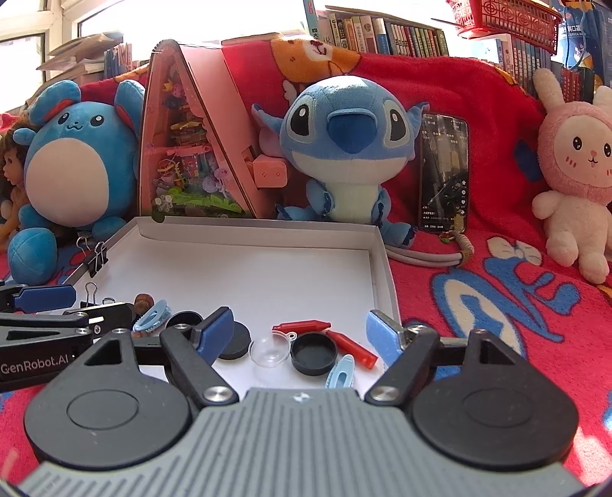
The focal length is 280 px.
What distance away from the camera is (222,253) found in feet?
1.007

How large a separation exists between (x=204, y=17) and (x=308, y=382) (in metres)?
0.716

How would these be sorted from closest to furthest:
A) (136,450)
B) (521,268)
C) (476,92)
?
1. (136,450)
2. (521,268)
3. (476,92)

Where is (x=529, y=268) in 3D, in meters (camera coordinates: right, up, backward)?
(0.281, -0.031, -0.268)

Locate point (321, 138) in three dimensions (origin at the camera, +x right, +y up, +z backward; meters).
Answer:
(0.018, 0.101, -0.262)

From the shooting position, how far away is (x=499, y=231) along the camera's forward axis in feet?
1.125

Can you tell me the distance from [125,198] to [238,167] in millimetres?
169

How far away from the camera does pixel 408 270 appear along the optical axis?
28.4 centimetres

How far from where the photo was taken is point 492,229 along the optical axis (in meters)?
0.347

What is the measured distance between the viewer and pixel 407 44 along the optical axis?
0.346 metres

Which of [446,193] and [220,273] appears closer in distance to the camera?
[220,273]

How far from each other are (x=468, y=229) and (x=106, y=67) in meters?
0.628

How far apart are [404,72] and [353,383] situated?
0.383m

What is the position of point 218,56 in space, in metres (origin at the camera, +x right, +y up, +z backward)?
(-0.105, 0.235, -0.292)

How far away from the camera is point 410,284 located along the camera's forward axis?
26.4cm

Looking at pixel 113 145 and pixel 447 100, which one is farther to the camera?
pixel 447 100

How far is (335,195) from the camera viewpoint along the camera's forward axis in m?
0.302

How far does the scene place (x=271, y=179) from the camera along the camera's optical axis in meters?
0.325

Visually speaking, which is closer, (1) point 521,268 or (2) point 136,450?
(2) point 136,450

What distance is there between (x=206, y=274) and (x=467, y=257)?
0.281 m

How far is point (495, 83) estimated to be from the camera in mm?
282

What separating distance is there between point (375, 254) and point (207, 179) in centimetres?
20.5

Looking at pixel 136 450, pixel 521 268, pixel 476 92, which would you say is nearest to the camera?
pixel 136 450
